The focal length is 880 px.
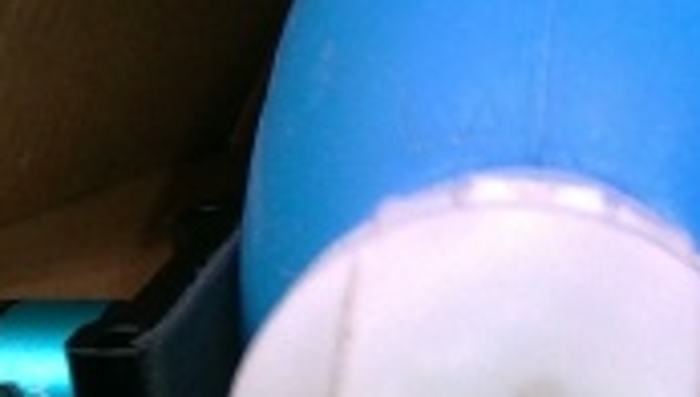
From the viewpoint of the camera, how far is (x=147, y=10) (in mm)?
154

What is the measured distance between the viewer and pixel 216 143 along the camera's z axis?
0.751 ft

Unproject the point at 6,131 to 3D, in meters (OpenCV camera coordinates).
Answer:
(-0.046, -0.009, 0.129)

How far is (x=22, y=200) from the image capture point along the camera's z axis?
145mm

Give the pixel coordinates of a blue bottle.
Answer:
(556,83)

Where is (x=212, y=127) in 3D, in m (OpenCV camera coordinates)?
(-0.031, -0.017, 0.219)

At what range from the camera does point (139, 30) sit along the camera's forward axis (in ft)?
0.508

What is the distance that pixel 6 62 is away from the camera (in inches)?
4.75

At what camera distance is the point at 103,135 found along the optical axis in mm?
161

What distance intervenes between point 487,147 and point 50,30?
0.271ft

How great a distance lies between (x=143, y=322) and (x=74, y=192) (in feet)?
0.296

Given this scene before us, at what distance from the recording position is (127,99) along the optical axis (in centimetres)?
16.3

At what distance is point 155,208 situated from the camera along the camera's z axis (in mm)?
182
